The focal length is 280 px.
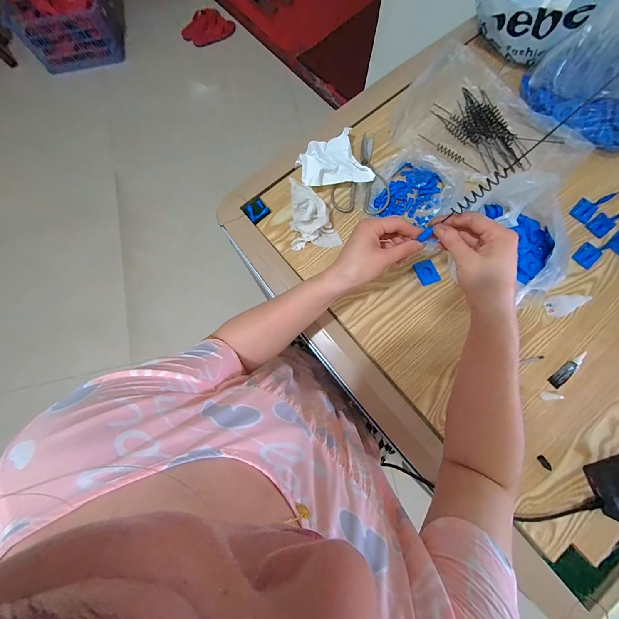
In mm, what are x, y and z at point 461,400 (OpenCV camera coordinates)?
(185, 111, 342)

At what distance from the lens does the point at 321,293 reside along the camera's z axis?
356 mm

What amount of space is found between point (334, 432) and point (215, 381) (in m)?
0.174

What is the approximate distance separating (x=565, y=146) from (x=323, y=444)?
28.53 inches

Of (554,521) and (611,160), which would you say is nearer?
(554,521)

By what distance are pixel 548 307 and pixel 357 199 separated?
0.388 meters

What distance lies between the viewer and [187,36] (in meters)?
1.973

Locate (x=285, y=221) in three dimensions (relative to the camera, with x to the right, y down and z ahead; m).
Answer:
(-0.047, -0.169, 0.544)

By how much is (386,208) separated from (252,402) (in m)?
0.425

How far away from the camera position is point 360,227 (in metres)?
0.333

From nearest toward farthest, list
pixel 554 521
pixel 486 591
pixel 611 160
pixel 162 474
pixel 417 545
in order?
pixel 162 474 → pixel 486 591 → pixel 417 545 → pixel 554 521 → pixel 611 160

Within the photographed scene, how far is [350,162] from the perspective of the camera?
0.557 m

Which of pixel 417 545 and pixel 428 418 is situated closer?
pixel 417 545

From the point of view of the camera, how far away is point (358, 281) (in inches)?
13.28

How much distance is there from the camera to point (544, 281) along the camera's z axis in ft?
1.389

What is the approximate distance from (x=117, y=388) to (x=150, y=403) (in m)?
0.032

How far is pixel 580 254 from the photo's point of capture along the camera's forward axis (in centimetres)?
50.8

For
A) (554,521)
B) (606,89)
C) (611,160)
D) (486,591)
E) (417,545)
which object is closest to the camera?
(486,591)

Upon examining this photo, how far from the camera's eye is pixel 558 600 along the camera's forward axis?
431mm

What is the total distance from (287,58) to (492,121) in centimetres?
227.6

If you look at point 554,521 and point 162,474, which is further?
point 554,521

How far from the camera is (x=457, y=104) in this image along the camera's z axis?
1.940ft

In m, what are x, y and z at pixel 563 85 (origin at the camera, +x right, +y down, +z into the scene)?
(0.458, -0.405, 0.508)
